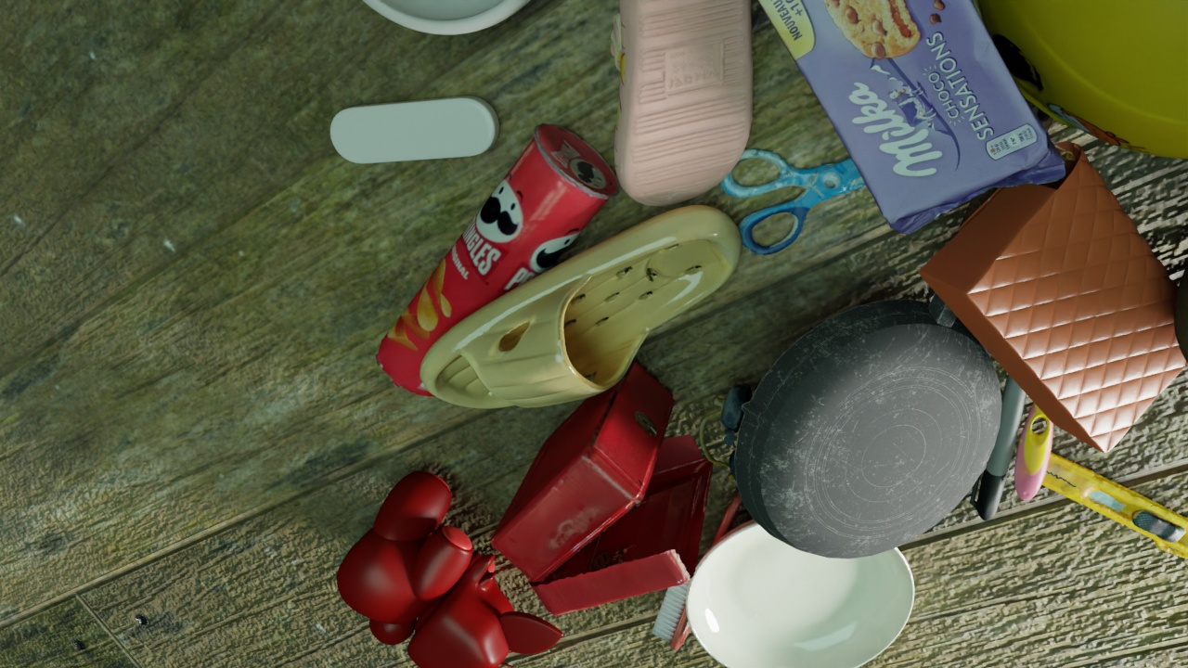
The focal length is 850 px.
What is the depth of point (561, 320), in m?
0.578
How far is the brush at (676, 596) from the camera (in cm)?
73.4
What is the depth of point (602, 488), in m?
0.587
